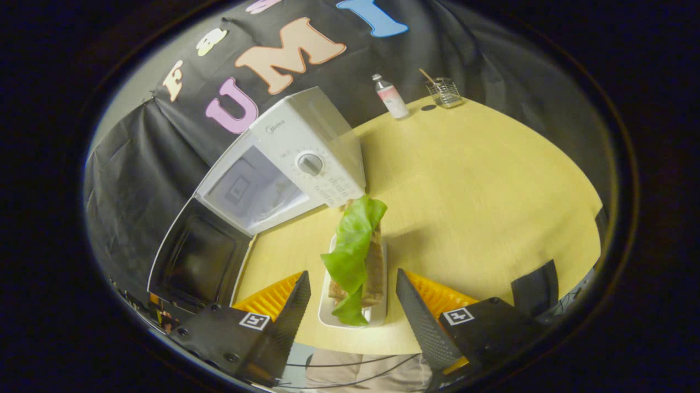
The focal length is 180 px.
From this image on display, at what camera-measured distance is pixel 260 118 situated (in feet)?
0.722

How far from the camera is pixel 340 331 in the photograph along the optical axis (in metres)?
0.173

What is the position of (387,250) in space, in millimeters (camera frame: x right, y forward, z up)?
(54, 238, -87)

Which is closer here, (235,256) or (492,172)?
(492,172)

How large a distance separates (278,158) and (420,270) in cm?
28.5

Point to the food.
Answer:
[354,249]

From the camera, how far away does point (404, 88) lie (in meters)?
0.517

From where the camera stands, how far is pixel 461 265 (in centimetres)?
16.3

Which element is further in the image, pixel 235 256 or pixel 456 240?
pixel 235 256

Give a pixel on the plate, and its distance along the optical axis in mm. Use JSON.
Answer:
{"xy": [378, 317], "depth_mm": 149}

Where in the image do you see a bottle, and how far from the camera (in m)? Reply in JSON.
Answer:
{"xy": [390, 97], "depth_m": 0.443}

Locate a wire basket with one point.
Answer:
(444, 92)

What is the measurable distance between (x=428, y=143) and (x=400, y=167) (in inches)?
3.88

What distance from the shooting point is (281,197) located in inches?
18.58

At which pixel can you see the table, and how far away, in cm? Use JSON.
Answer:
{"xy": [482, 180], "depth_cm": 22.1}

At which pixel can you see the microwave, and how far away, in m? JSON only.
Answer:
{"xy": [305, 147], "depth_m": 0.260}

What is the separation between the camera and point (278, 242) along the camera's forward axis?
1.354ft

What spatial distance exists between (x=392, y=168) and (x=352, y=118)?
0.402 m

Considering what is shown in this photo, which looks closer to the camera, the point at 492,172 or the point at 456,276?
the point at 456,276

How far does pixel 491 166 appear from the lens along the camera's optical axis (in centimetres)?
22.4

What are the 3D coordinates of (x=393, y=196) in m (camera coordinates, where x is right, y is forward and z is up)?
(0.078, 0.308, 0.000)

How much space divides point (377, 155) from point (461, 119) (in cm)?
25.8

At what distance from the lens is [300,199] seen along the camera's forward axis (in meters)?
0.408
